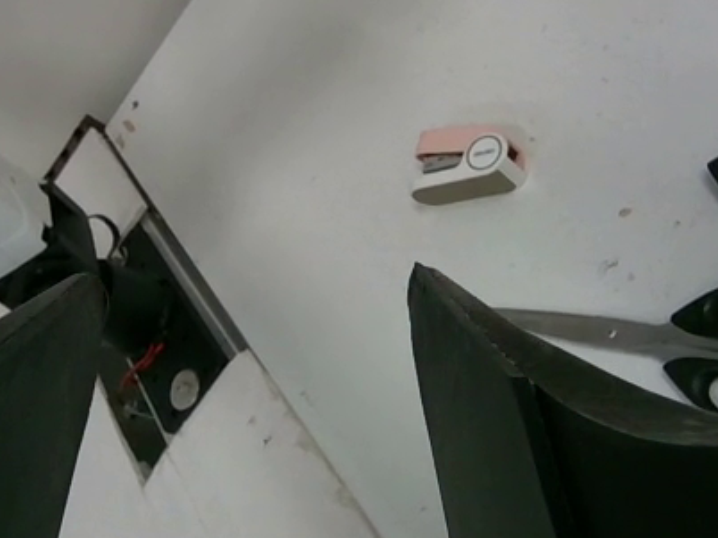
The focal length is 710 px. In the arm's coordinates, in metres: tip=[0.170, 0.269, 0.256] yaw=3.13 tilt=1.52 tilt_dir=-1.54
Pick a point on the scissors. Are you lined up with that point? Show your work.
Scissors: pixel (695, 331)
Spot straight below the gripper: (648, 482)
Error right in the picture ≈ 0.038 m
Error up in the picture ≈ 0.053 m
Picture right, in the arm's axes = (cos(yaw), sin(yaw)) = (cos(3.13), sin(3.13)) = (-1.000, 0.012)
Picture up, in the arm's axes = (-sin(yaw), cos(yaw)) = (-0.012, -1.000)
Move = error right × picture right + error up × picture up = 0.038 × (-1.000, 0.012) + 0.053 × (-0.012, -1.000) = (-0.039, -0.053) m
Goal = tip + move = (0.170, 0.269) + (-0.039, -0.053) = (0.131, 0.216) m
Distance to move = √((-0.039)² + (-0.053)²) = 0.066 m
Lined up (within 0.02 m)? 0.066 ≥ 0.02, so no
